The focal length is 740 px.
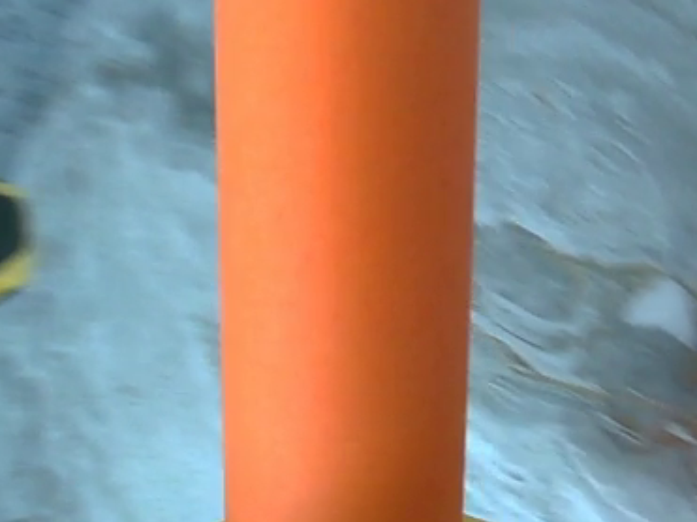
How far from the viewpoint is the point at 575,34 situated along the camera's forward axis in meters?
0.275

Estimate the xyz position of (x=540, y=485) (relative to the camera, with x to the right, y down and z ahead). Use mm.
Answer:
(63, 73, 241)

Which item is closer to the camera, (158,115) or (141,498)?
(141,498)

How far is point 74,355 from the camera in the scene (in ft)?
1.506

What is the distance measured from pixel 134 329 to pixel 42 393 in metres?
0.105

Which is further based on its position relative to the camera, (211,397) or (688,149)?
(211,397)

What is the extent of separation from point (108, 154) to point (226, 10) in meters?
0.472

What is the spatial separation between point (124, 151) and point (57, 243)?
0.090 meters

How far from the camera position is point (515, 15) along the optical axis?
295 mm

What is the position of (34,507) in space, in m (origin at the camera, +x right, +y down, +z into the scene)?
(-0.193, 0.152, 0.445)

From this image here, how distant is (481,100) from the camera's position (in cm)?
29.7

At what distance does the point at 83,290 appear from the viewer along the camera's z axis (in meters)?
0.470

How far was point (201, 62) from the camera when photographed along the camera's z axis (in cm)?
44.4

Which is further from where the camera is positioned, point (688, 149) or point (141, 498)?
point (141, 498)

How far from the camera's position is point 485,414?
0.853 ft

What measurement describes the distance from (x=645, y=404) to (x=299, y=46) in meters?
0.208

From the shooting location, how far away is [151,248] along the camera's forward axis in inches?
16.92

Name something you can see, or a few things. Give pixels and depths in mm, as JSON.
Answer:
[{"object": "sheet", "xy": [348, 228], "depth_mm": 50}]
